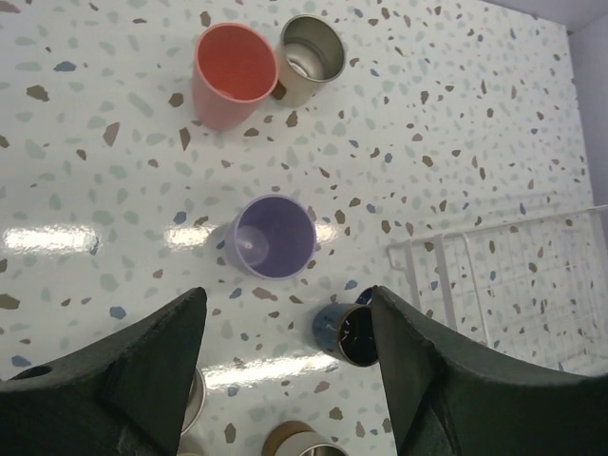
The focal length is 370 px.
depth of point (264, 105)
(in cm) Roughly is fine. 46 cm
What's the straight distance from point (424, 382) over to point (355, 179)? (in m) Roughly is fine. 0.43 m
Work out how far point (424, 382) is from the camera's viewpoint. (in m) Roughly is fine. 0.08 m
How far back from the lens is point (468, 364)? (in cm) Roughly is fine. 7 cm
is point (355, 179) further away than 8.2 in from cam Yes
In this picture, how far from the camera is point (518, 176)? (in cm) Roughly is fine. 63 cm
